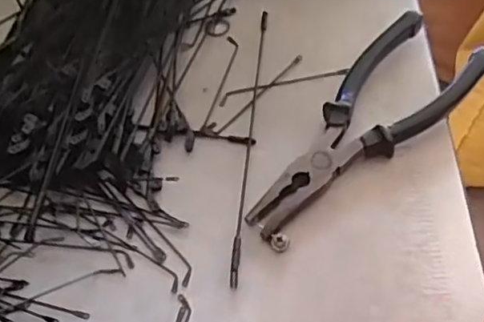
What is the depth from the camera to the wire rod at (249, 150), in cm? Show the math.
Opposite edges: (263, 11), (231, 290)
Actual span parallel to the image plane ≈ 17.0 cm
Span in the image = √((263 - 231)² + (290 - 11)²) = 281 px
Focal length ≈ 590 px
Depth = focal length × actual span / span in the image = 590 × 17.0 / 281 = 35.7 cm
